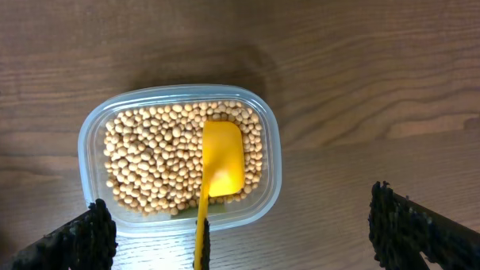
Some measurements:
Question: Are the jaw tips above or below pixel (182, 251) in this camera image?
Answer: Above

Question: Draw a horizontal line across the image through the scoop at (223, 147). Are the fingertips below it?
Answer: Yes

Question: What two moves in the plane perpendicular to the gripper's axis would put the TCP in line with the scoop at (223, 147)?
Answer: Left by 0.3in, down by 1.3in

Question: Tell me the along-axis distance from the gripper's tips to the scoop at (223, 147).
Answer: 4.4in

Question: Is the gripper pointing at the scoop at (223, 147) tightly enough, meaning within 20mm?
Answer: No

